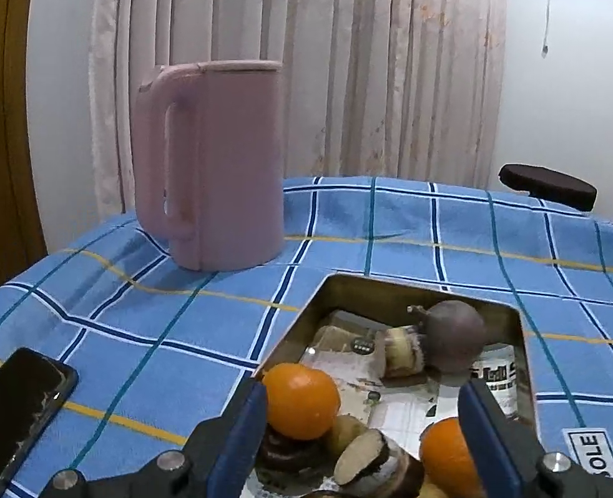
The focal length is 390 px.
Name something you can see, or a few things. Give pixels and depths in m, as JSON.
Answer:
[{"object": "pink jug", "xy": [213, 168], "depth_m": 0.361}, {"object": "purple round fruit", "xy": [455, 335], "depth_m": 0.229}]

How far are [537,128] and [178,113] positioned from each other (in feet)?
8.571

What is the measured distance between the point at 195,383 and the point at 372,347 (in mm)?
131

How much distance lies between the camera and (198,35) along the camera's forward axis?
86.9cm

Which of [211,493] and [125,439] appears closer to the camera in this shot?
[211,493]

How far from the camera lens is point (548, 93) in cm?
207.3

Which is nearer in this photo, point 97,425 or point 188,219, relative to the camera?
point 97,425

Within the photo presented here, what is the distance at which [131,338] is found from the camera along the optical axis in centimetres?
27.8

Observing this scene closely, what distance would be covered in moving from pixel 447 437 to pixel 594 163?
8.781ft

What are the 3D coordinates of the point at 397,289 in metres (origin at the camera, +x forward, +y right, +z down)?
(0.277, 0.067, 0.030)

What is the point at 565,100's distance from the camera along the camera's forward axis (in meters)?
2.005

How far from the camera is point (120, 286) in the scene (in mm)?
346

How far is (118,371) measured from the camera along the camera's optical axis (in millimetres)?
245

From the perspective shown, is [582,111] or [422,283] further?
[582,111]

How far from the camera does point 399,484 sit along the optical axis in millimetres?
141

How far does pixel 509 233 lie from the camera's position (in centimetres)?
43.1

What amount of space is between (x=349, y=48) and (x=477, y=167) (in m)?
1.388

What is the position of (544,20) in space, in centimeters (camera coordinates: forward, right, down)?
(189.7, 151.7, -162.4)
